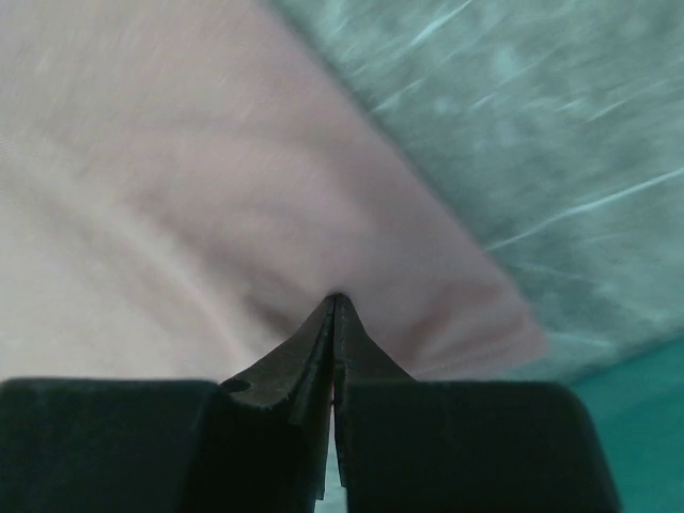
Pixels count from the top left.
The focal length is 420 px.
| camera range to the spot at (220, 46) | 10.4 cm. |
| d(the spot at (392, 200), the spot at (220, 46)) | 6.4 cm. |
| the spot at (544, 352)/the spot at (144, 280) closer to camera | The spot at (144, 280). |
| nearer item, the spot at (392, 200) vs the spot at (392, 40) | The spot at (392, 40). |
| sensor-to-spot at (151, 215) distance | 12.8 cm. |
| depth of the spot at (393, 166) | 12.6 cm. |
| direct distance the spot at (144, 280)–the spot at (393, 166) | 9.1 cm. |
